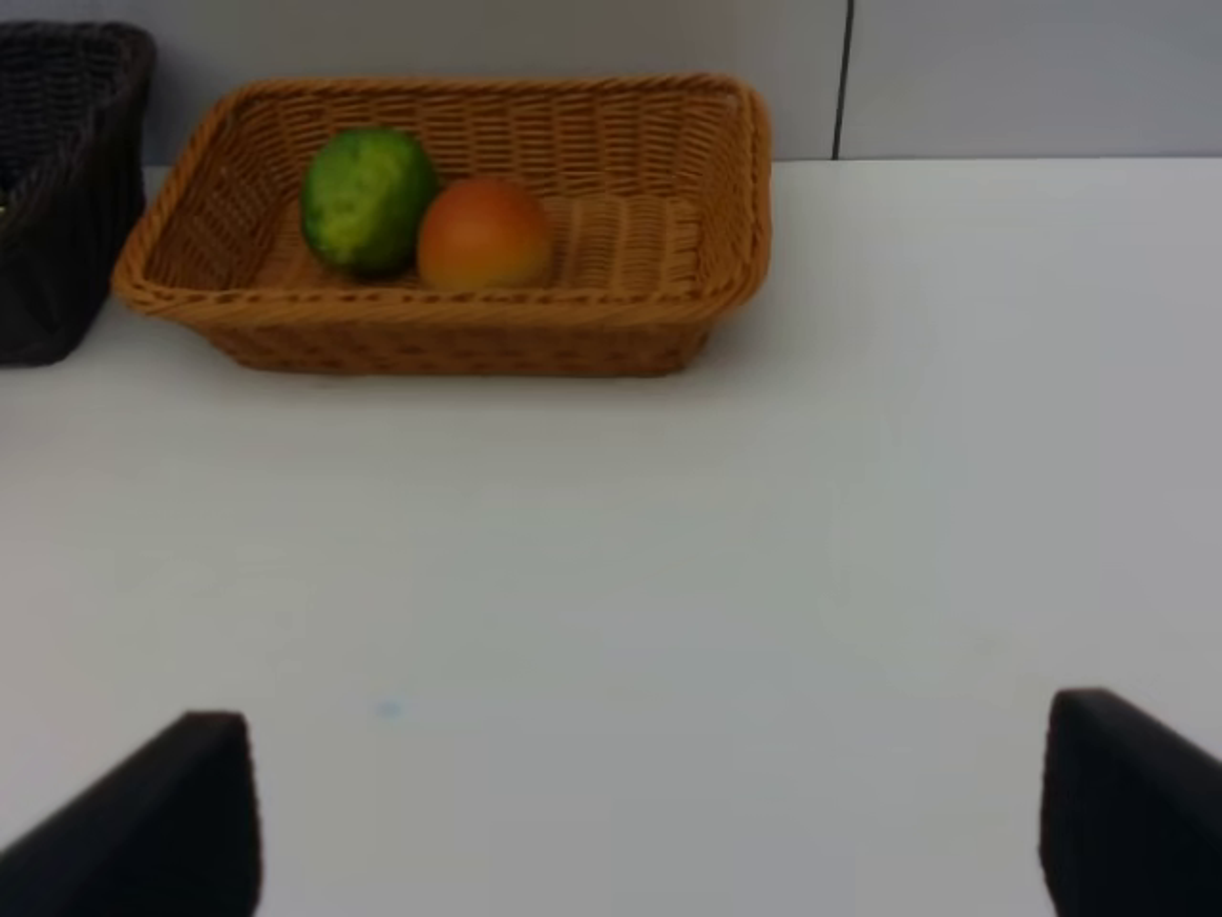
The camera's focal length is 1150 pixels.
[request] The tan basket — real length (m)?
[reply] Estimated 0.285 m.
